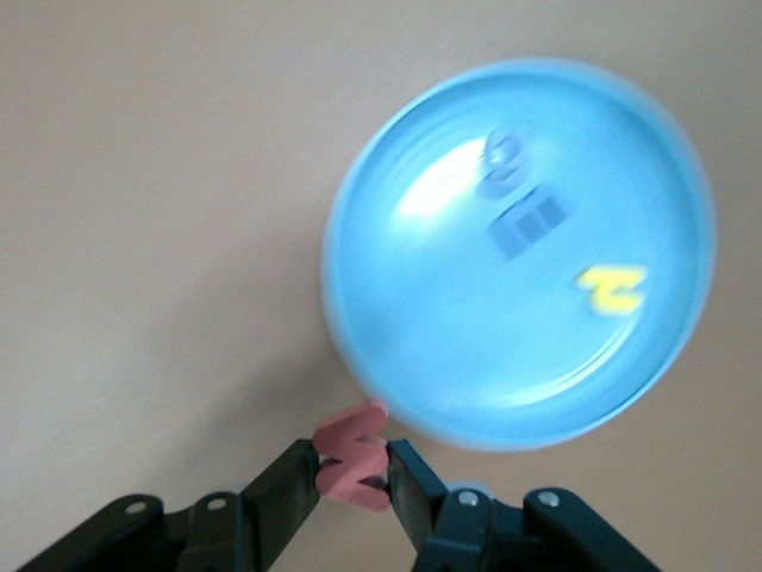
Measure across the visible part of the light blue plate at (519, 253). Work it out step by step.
Real span ≈ 19.2 cm
Edges: (388, 123), (650, 386)
Apparent span = sqrt((650 - 388)^2 + (386 - 123)^2) = 371 px
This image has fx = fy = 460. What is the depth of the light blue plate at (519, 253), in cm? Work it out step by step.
Distance from the camera = focal length * real span / apparent span = 460 * 19.2 / 371 = 23.8 cm
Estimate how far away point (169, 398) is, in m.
0.263
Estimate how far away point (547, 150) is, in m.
0.241
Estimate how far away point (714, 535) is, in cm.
29.0
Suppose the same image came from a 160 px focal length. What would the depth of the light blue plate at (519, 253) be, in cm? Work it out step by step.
Distance from the camera = focal length * real span / apparent span = 160 * 19.2 / 371 = 8.3 cm
